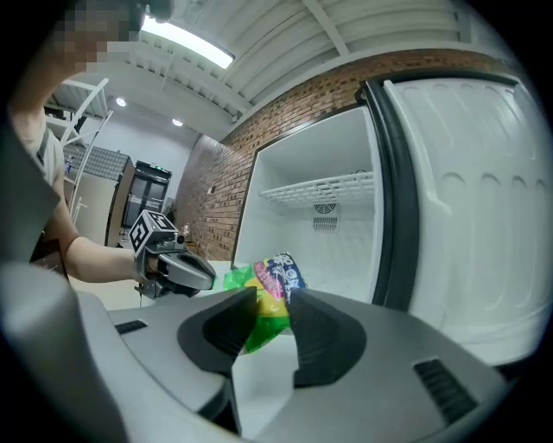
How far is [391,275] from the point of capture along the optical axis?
102mm

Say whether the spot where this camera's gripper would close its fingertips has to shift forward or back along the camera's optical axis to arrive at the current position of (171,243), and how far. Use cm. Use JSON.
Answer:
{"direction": "forward", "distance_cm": 10.7}

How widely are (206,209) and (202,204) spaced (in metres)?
0.283

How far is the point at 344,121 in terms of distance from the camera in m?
0.242

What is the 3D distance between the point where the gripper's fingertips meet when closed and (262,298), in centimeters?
2.0

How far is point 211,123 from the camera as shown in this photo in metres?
1.742

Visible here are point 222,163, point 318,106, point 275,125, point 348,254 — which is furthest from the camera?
point 222,163

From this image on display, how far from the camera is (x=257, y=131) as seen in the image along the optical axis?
1214 millimetres

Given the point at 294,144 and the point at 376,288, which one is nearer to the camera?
the point at 376,288

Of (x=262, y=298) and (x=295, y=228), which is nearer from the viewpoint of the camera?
(x=262, y=298)

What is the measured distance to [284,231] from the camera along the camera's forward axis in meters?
0.531

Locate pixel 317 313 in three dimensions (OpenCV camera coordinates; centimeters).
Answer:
(2.6, 5.5, 6.9)

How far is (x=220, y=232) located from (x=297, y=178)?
1.011 m

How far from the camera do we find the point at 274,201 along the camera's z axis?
0.489 meters

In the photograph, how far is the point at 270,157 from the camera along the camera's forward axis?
44.6 centimetres

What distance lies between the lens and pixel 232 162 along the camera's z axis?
144.8 cm

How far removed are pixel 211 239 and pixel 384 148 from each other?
5.105 feet

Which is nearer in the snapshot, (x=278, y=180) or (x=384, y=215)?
(x=384, y=215)

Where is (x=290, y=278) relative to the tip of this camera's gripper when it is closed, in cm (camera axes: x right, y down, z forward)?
(2.2, 0.0, 1.2)

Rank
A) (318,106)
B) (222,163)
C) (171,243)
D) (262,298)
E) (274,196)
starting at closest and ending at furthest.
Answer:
(262,298) < (171,243) < (274,196) < (318,106) < (222,163)

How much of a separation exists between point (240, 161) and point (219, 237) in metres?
0.829

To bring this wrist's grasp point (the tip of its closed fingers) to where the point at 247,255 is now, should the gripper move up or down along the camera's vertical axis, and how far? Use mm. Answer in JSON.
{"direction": "down", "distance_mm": 56}

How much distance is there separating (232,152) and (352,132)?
1594mm

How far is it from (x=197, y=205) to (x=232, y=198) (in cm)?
123.1

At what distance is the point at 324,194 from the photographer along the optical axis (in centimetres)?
34.8

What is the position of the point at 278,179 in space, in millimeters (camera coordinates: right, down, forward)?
(16, -175, 512)

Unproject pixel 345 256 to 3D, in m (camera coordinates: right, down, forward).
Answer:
(0.211, 0.100, 0.357)
